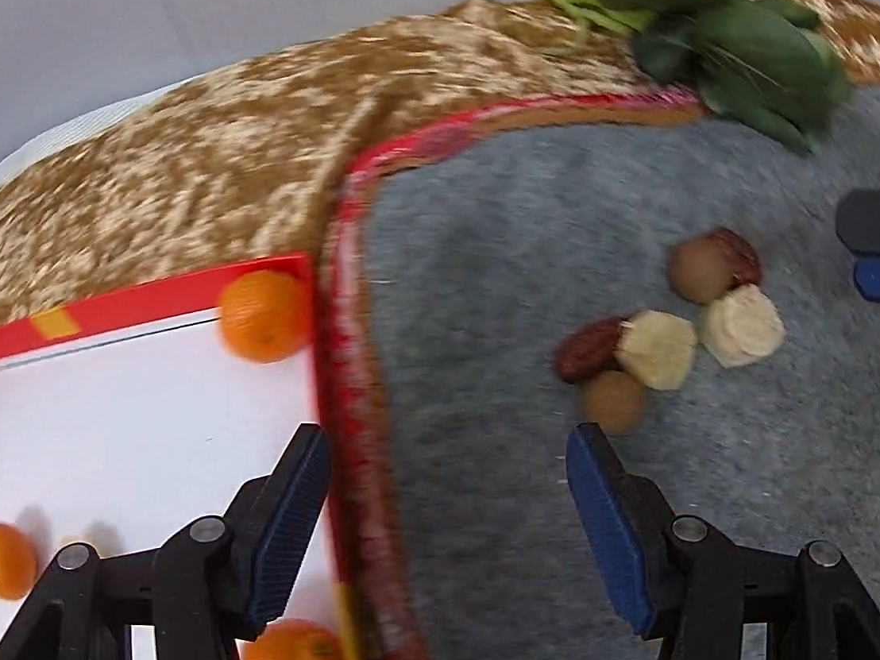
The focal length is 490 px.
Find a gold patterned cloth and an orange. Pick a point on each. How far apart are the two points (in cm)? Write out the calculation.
Gold patterned cloth: at (232, 167), depth ≈ 22.5 cm
Orange: at (263, 306), depth ≈ 15.9 cm
Offset across the image ≈ 8.4 cm
Depth offset = 22.5 - 15.9 = 6.6 cm
Distance = sqrt(offset across the image^2 + depth offset^2) = sqrt(8.4^2 + 6.6^2) = 10.7 cm
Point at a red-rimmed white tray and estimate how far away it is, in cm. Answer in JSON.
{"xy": [108, 422], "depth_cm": 16.7}
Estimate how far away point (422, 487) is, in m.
0.15
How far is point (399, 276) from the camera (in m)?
0.18
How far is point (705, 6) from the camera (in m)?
0.16
